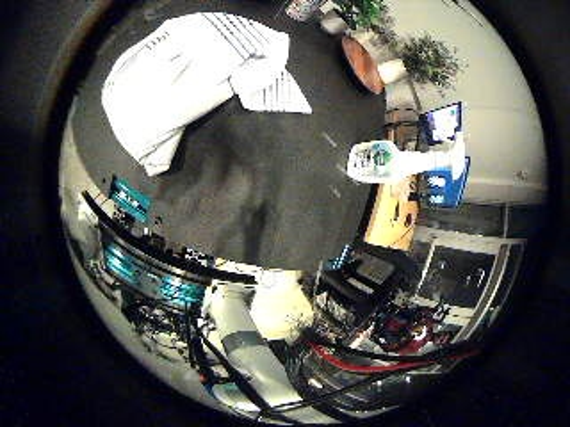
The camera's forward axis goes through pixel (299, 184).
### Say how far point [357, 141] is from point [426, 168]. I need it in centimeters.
22.0

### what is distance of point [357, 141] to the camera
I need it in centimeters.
38.9

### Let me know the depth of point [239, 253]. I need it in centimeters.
20.9

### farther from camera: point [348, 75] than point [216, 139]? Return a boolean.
true

